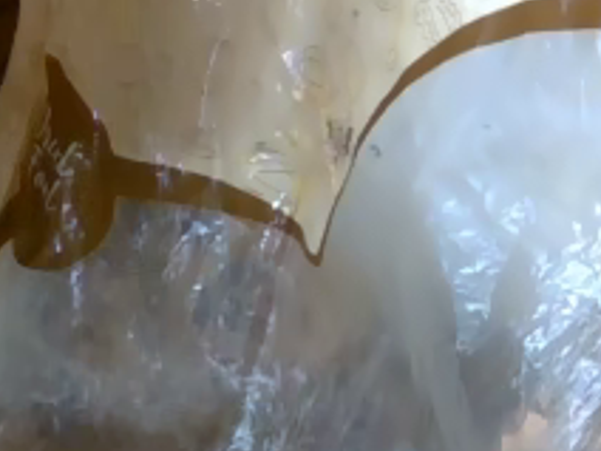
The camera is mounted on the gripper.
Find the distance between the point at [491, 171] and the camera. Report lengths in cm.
11.8 cm
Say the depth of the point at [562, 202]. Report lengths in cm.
12.5 cm
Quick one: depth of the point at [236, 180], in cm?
9.5 cm
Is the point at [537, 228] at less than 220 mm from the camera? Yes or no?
yes
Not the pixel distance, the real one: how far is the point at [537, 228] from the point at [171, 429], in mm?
54 mm
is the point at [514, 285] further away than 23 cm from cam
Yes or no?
no
